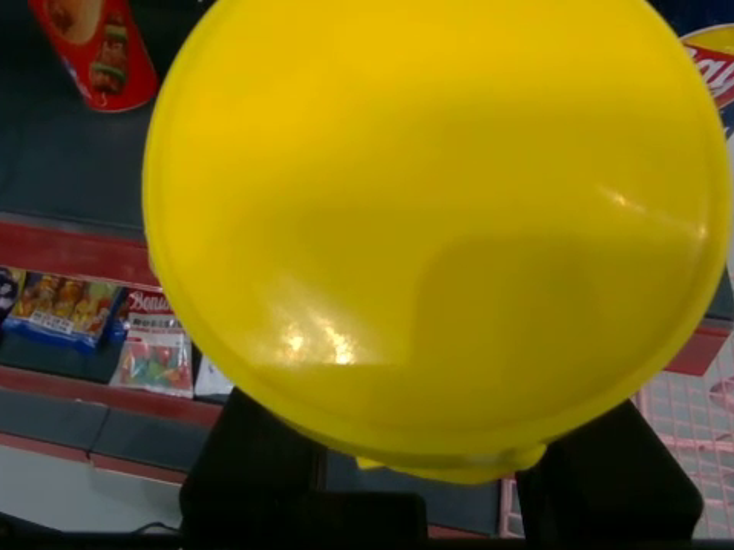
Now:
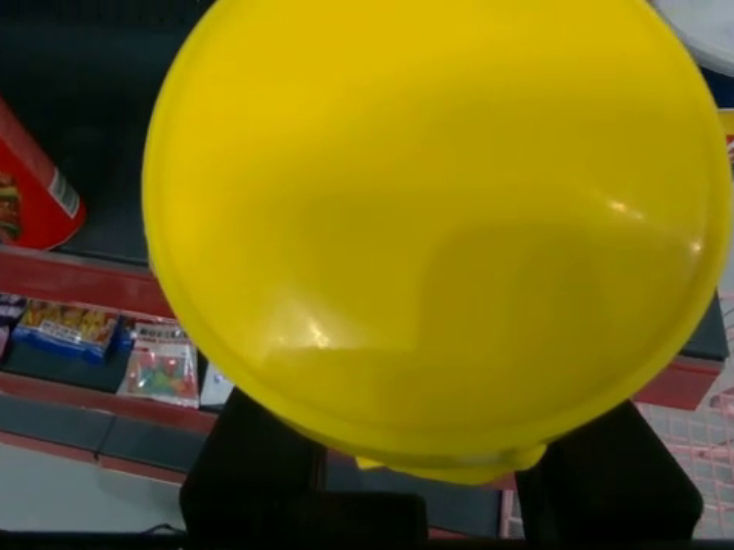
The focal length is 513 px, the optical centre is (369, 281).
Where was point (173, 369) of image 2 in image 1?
[167, 359]
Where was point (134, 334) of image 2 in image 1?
[127, 325]
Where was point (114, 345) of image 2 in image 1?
[106, 336]
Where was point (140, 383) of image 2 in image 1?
[133, 374]
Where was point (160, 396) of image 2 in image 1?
[154, 386]
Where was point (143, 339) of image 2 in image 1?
[136, 329]
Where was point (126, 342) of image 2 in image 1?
[118, 333]
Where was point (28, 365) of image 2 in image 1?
[18, 356]
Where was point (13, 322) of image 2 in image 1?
[3, 313]
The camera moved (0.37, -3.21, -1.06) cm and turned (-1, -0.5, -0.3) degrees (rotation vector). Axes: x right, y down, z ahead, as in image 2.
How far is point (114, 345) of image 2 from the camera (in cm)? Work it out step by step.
In image 1: (106, 336)
Lens distortion: small
Without the rotation = (106, 336) rotated by (1, 0.5, 0.3) degrees = (112, 325)
Shift in y = 325 − 345 = -20 px
Pixels from centre = 325 − 281 = 44 px
Depth = (focal length × move down − pixels from centre × move ahead) / shift = (513 × (-3.21) − 44 × (-1.06)) / (-20) = (-1646.73 − (-46.64)) / (-20) = -1600.09 / (-20) = 80.0 cm
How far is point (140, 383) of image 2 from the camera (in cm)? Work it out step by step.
In image 1: (133, 374)
Lens distortion: small
Without the rotation = (133, 374) rotated by (1, 0.5, 0.3) degrees = (139, 363)
Shift in y = 363 − 383 = -20 px
Pixels from centre = 363 − 281 = 82 px
Depth = (focal length × move down − pixels from centre × move ahead) / shift = (513 × (-3.21) − 82 × (-1.06)) / (-20) = (-1646.73 − (-86.92)) / (-20) = -1559.81 / (-20) = 78.0 cm
